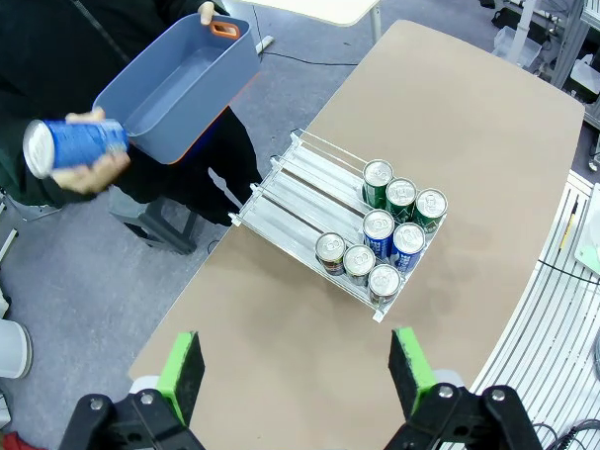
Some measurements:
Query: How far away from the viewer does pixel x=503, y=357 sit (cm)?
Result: 67.5 cm from the camera.
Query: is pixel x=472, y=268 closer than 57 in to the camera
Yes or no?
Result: yes
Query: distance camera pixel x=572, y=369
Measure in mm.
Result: It's about 619 mm away.
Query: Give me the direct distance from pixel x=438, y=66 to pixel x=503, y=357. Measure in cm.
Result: I get 72.7 cm.
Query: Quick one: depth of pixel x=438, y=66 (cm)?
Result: The camera is 80.9 cm from pixel x=438, y=66.
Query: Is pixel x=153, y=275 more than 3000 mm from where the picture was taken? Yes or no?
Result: no
